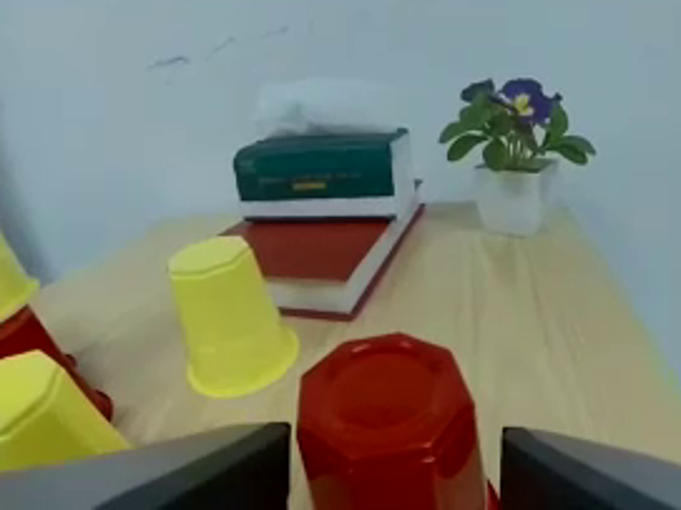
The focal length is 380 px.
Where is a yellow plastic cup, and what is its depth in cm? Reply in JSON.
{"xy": [239, 345], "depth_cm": 19.8}
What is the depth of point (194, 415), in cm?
18.7
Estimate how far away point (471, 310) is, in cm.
25.8
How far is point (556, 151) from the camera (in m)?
0.296
